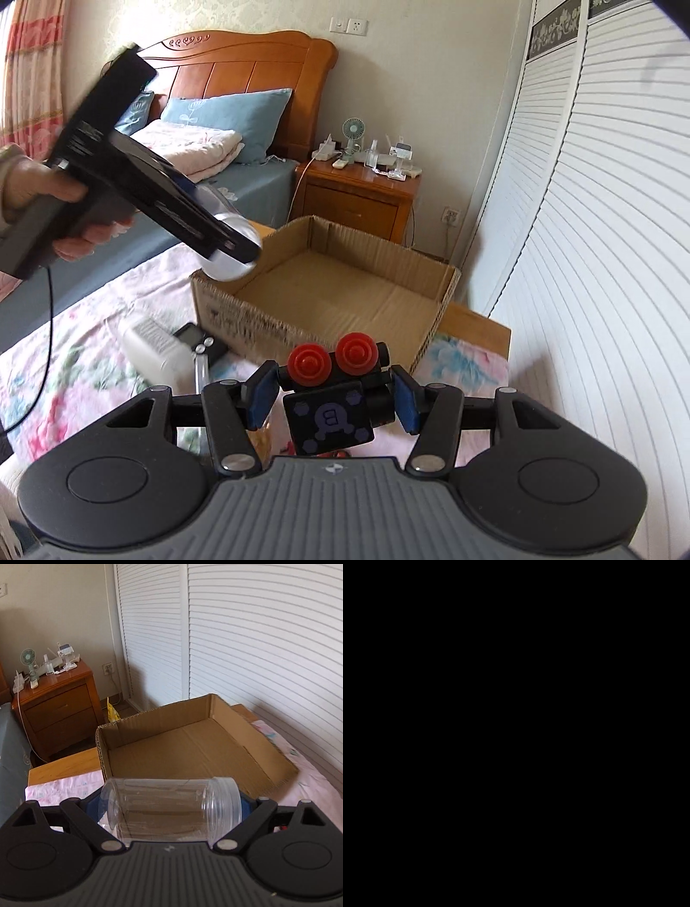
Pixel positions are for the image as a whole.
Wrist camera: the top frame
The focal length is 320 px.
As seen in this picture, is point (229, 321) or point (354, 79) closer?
point (229, 321)

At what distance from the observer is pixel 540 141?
707 mm

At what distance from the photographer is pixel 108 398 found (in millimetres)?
267

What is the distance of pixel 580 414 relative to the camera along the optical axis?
303 millimetres

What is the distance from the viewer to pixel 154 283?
1.409ft

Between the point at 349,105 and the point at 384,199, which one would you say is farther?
the point at 349,105

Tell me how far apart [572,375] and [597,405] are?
0.085 meters

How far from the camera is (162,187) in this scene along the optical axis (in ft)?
0.514

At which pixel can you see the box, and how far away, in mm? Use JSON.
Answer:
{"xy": [345, 302], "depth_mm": 441}

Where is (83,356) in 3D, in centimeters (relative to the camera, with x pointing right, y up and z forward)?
(-30.8, -7.5, 29.9)

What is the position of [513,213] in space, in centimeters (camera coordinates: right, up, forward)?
(57.0, 26.2, 89.6)

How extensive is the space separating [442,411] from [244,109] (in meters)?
1.421

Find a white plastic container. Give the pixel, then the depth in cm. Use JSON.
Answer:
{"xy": [155, 349], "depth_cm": 26.1}

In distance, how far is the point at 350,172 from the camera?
1.220 meters

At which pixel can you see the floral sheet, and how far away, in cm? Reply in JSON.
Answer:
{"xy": [86, 345], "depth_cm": 31.3}

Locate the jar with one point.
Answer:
[229, 262]

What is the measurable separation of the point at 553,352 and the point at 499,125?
1198 millimetres

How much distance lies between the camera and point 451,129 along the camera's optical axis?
1284 mm

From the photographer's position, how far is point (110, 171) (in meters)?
0.140

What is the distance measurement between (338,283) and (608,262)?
16.11 inches

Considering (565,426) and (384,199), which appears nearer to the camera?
(565,426)
